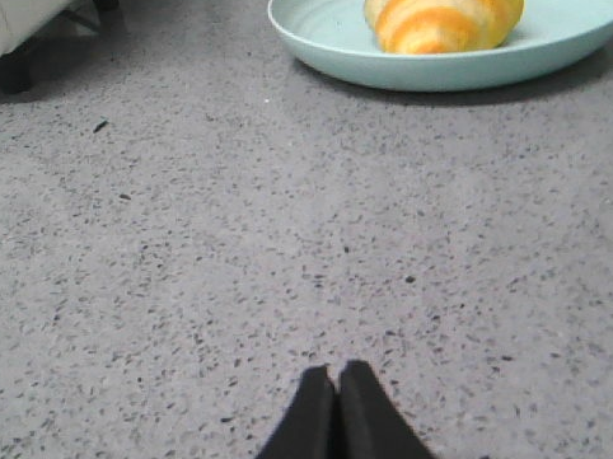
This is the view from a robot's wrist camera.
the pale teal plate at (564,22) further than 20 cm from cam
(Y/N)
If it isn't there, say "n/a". Y.
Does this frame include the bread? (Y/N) Y.
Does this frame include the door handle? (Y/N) N.
